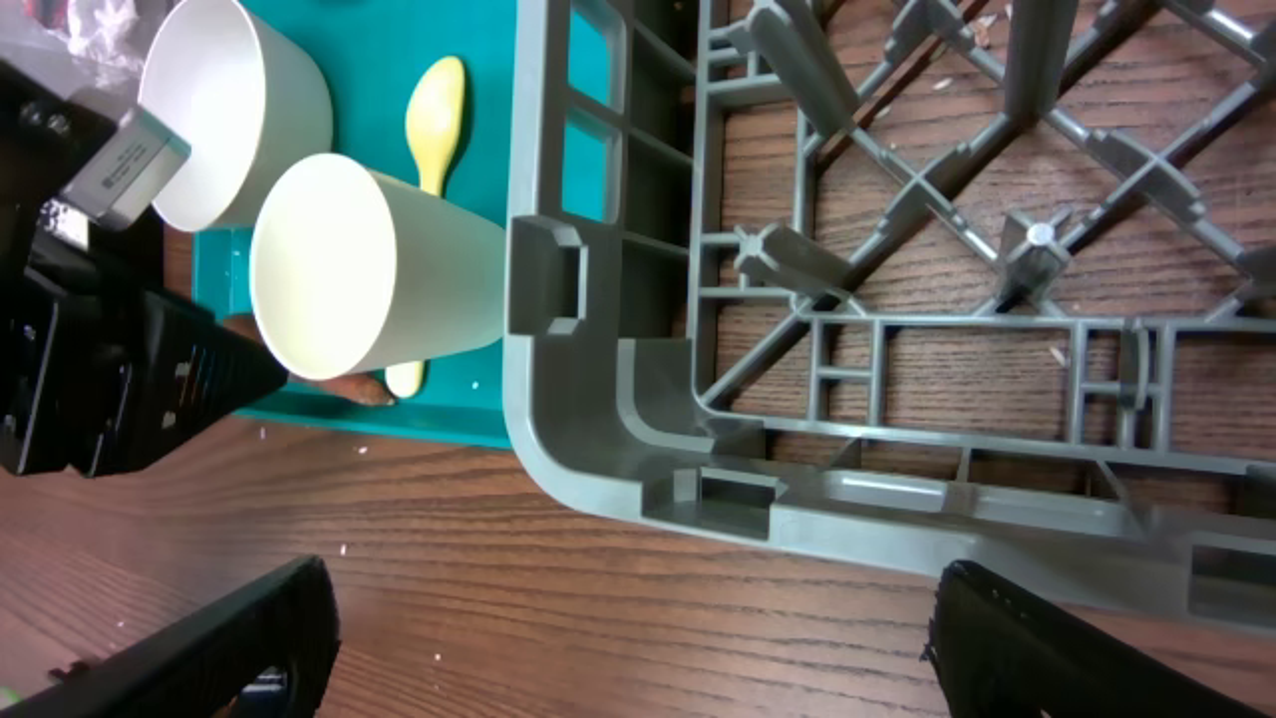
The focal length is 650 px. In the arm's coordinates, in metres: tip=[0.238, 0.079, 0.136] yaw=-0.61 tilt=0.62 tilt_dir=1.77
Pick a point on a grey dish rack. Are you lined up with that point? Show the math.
Grey dish rack: at (601, 421)
Going straight down, the gripper lands at: (739, 516)
Offset right in the image ≈ -0.049 m
Offset up in the image ≈ 0.014 m
Image right, in the arm's axes = (cos(yaw), sin(yaw)) = (cos(-0.61), sin(-0.61)) = (0.820, -0.573)
Image up, in the arm's axes = (-sin(yaw), cos(yaw)) = (0.573, 0.820)
Move = offset right × image right + offset up × image up = -0.049 × (0.820, -0.573) + 0.014 × (0.573, 0.820) = (-0.032, 0.040) m
Target = tip + move = (0.238, 0.079) + (-0.032, 0.040) = (0.206, 0.119) m
Length of the move = √((-0.032)² + 0.040²) = 0.051 m
Lined up (within 0.02 m)? 0.051 ≥ 0.02, so no
